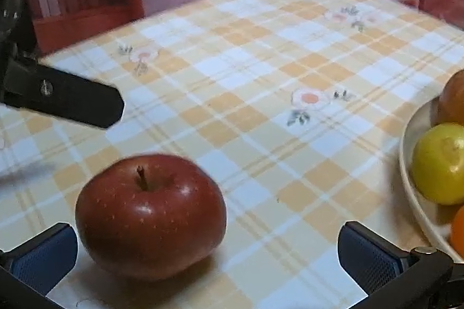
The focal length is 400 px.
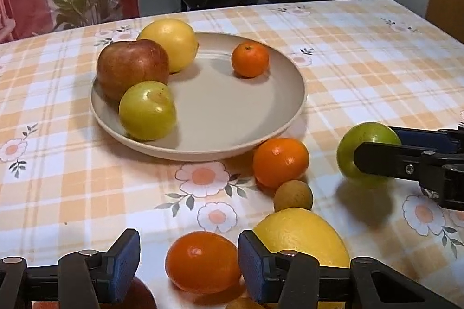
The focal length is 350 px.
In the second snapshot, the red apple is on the left.
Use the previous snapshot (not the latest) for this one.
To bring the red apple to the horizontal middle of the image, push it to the right.
